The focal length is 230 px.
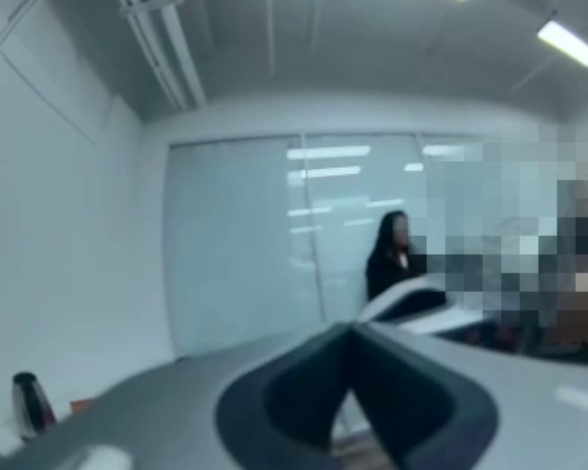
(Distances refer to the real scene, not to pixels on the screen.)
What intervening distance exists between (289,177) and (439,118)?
166.9cm

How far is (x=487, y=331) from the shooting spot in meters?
0.119

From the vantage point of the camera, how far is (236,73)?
192.5 centimetres

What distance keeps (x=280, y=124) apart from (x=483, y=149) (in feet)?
6.908

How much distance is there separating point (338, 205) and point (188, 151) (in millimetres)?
1282

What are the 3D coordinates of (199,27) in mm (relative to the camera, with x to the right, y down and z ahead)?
(-930, -1759, 1591)

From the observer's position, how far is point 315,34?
1.686m

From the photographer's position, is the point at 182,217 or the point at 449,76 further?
the point at 449,76

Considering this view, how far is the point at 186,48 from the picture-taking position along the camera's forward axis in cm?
127.6

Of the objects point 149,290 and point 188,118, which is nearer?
point 149,290

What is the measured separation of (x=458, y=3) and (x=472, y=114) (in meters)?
1.259

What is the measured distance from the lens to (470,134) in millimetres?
1863

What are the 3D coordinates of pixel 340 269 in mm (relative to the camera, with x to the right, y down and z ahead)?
(329, 250, 1660)

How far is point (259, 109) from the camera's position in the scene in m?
1.858

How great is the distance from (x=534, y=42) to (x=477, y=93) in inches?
51.16

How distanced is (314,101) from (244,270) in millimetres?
1527

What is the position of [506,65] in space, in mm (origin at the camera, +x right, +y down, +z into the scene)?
(2939, -2427, 1939)

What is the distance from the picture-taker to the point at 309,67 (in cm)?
195.4

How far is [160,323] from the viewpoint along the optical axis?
1557mm

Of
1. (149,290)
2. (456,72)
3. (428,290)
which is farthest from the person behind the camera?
(456,72)

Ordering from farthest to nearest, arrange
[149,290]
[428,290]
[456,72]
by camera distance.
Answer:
1. [456,72]
2. [149,290]
3. [428,290]

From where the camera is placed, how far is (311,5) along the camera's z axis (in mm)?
1645

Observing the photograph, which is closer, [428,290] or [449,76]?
[428,290]
